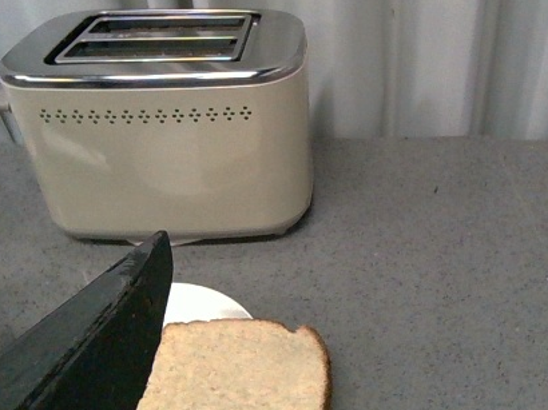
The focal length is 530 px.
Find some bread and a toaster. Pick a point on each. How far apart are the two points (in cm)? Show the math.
Bread: pixel (233, 379), depth ≈ 35.8 cm
Toaster: pixel (162, 119), depth ≈ 42.4 cm
Difference across the image ≈ 19.0 cm
Depth difference = 42.4 - 35.8 = 6.6 cm
Total distance = √(difference across the image² + depth difference²) = √(19.0² + 6.6²) = 20.1 cm
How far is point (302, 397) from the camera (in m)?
0.338
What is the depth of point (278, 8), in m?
0.661
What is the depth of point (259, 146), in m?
0.446
